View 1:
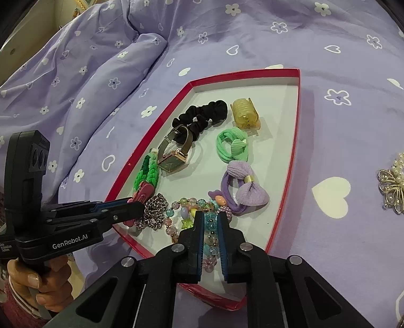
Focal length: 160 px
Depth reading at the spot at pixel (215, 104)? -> 221 mm.
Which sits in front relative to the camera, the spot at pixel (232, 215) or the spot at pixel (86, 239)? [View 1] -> The spot at pixel (86, 239).
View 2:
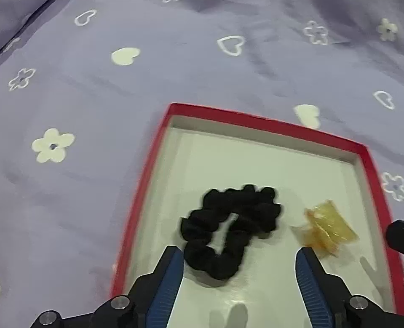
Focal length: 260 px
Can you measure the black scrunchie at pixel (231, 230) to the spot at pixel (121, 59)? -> 253 mm.
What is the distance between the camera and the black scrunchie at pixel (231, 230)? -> 180 mm.
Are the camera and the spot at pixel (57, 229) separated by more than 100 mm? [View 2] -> Yes.
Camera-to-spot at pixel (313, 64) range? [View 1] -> 201 mm.
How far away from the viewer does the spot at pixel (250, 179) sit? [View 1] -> 134 mm.
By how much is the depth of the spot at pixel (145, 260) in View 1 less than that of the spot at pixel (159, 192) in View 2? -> 138 mm.
